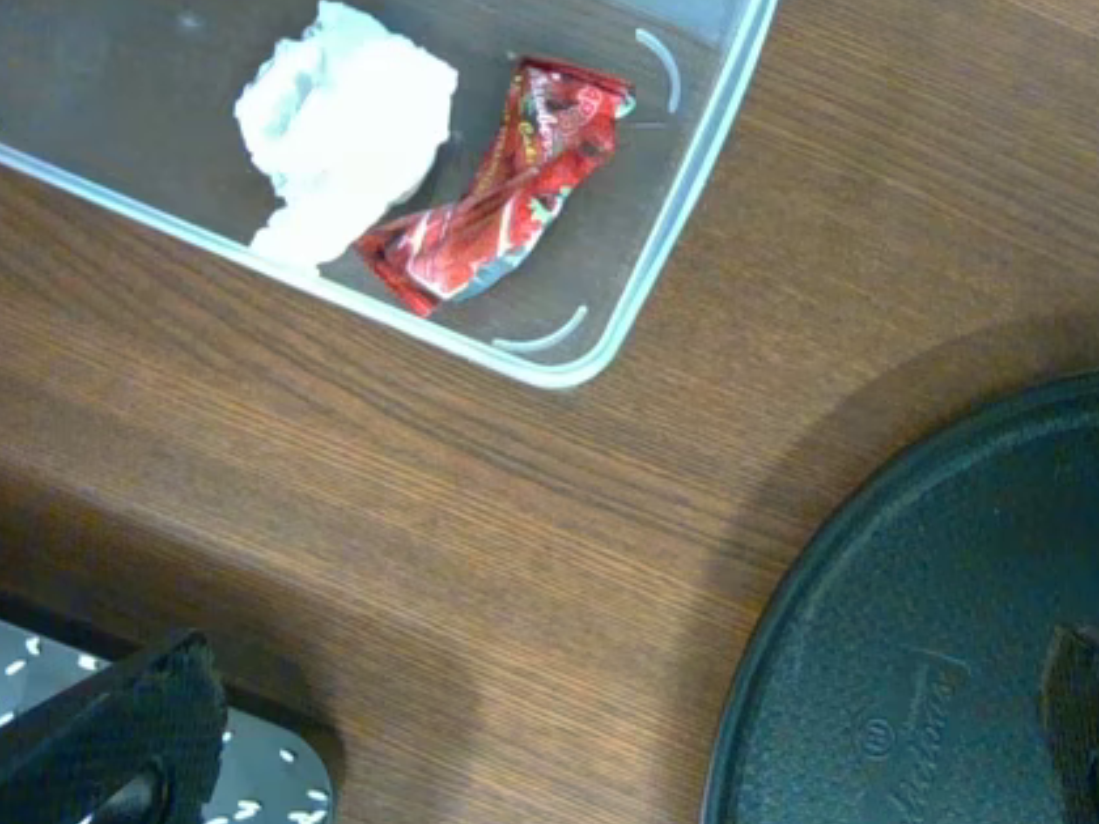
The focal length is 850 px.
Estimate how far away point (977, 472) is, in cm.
32.2
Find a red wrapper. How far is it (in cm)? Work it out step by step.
Pixel: (440, 252)
Edge pixels: (398, 297), (600, 74)
Size in pixels = √((600 - 398)² + (297 - 74)²) = 301 px
True size ≈ 11.1 cm
Distance from the camera = focal length × true size / size in pixels = 850 × 11.1 / 301 = 31.3 cm
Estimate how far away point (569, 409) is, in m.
0.33
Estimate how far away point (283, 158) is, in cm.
31.1
